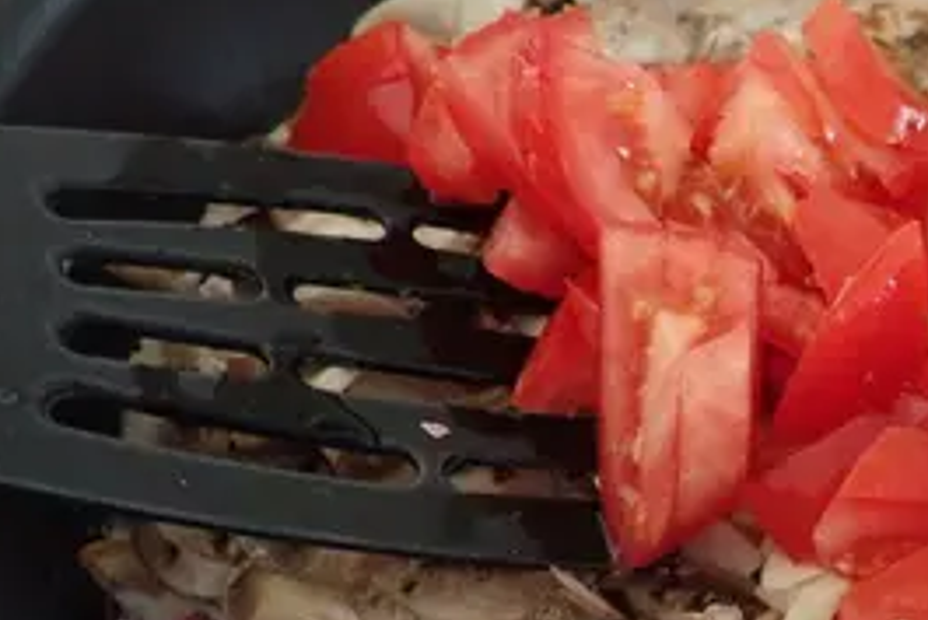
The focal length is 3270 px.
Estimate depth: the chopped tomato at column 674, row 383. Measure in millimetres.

The chopped tomato at column 674, row 383 sits about 463 mm away.

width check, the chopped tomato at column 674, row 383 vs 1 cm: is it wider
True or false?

True

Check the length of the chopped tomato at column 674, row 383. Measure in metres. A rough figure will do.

It's 0.05 m long.

